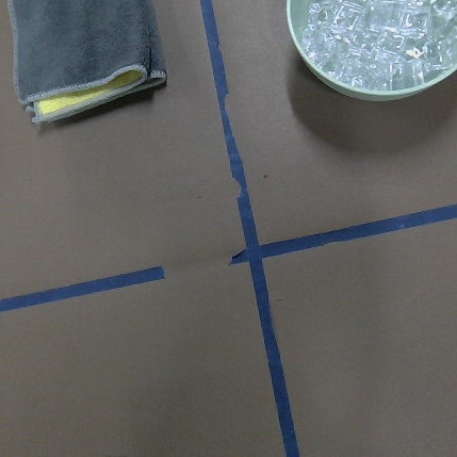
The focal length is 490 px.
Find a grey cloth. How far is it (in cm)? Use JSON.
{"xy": [83, 22], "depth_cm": 41.4}
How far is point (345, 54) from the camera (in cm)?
35.5
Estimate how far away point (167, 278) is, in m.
0.38
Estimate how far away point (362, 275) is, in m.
0.36
